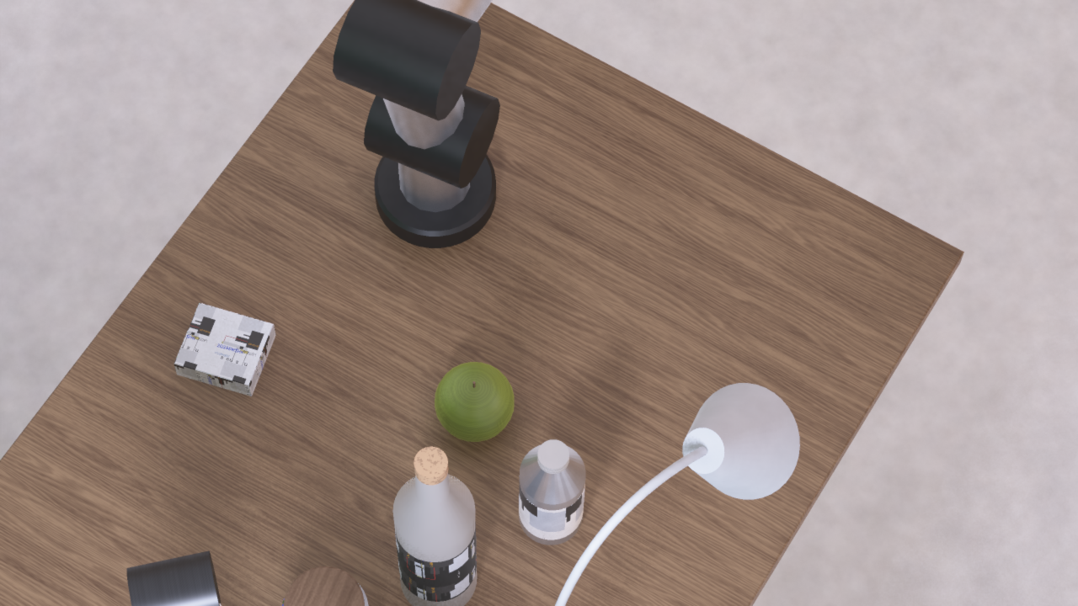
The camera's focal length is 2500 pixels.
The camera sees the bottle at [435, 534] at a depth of 228cm.
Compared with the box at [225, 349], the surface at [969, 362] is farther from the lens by 96cm.
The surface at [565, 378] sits 257cm from the camera.
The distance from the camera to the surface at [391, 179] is 263cm.
